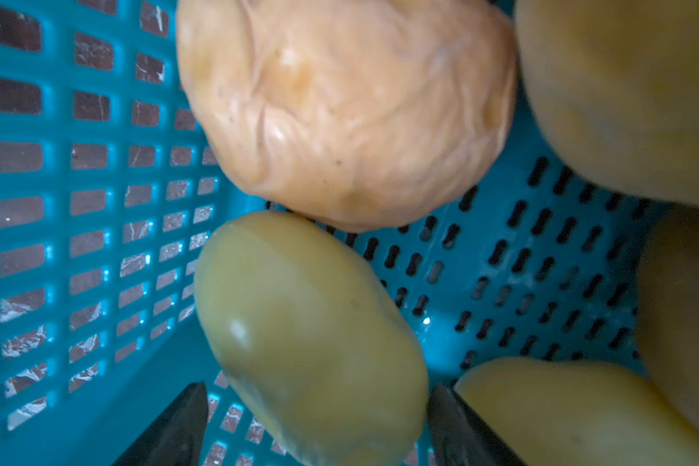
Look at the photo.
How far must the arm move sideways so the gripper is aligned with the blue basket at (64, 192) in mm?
left: 56

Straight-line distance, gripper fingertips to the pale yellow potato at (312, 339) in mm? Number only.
27

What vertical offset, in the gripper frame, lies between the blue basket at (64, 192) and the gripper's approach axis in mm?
up: 64

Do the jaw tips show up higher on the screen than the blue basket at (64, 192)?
no

